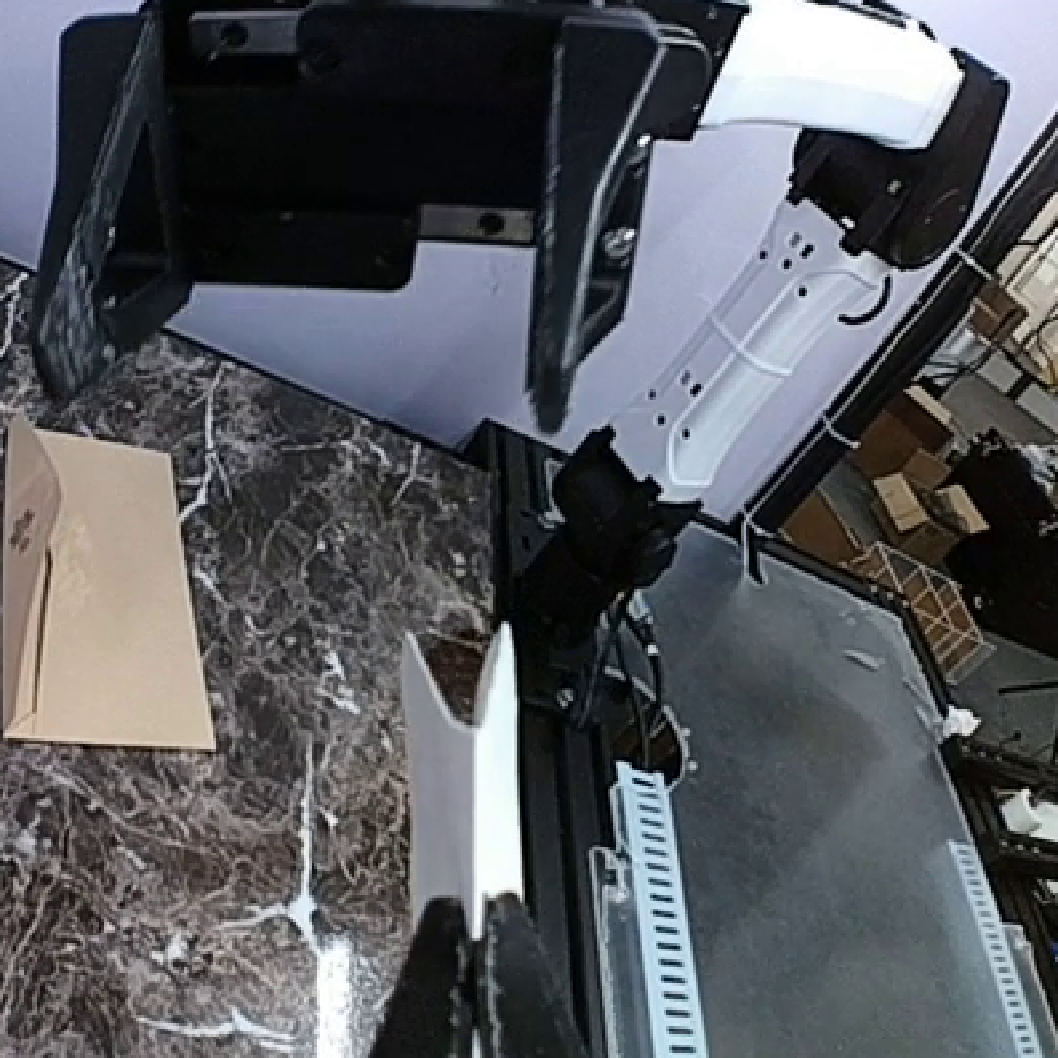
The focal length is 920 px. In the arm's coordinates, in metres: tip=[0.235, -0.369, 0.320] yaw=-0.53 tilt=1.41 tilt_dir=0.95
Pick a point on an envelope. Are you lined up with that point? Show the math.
Envelope: pixel (99, 640)
Going straight down, the gripper lands at: (477, 931)
Gap right in the image ≈ -0.058 m
Gap up in the image ≈ 0.265 m
Image right, in the arm's axes = (cos(yaw), sin(yaw)) = (cos(-0.53), sin(-0.53)) = (0.863, -0.506)
Image up, in the arm's axes = (-sin(yaw), cos(yaw)) = (0.506, 0.863)
Move = gap right × image right + gap up × image up = -0.058 × (0.863, -0.506) + 0.265 × (0.506, 0.863) = (0.084, 0.258) m
New position = tip + move = (0.235, -0.369) + (0.084, 0.258) = (0.319, -0.111) m
Length of the move = √(0.084² + 0.258²) = 0.271 m
Lined up (within 0.02 m)? 0.271 ≥ 0.02, so no
